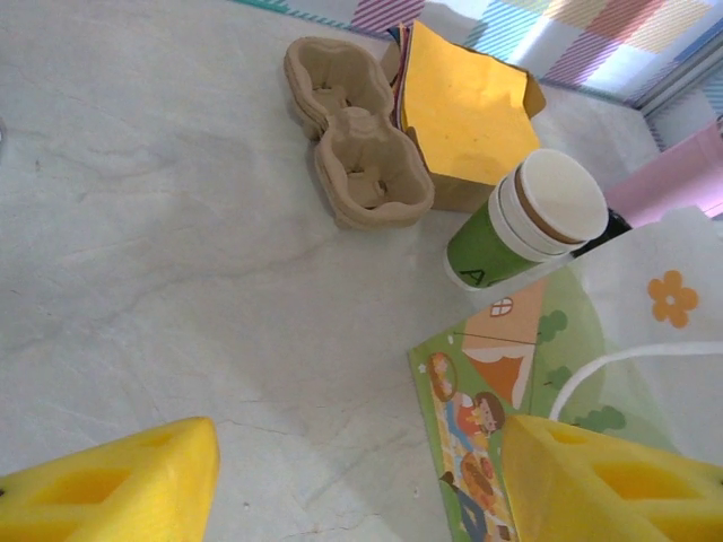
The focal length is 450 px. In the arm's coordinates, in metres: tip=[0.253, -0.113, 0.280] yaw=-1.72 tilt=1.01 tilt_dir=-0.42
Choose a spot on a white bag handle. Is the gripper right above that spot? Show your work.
White bag handle: pixel (673, 349)
Spot straight below the gripper: (205, 491)
Error right in the picture ≈ 0.147 m
Error up in the picture ≈ 0.043 m
Picture right, in the arm's axes = (cos(yaw), sin(yaw)) = (cos(-1.72), sin(-1.72)) = (-0.149, -0.989)
Picture up, in the arm's axes = (-sin(yaw), cos(yaw)) = (0.989, -0.149)
Move = error right × picture right + error up × picture up = 0.147 × (-0.149, -0.989) + 0.043 × (0.989, -0.149) = (0.021, -0.152) m
Target = tip + move = (0.253, -0.113) + (0.021, -0.152) = (0.274, -0.265) m
Length of the move = √(0.021² + (-0.152)²) = 0.153 m
Lined up (within 0.02 m)? 0.153 ≥ 0.02, so no
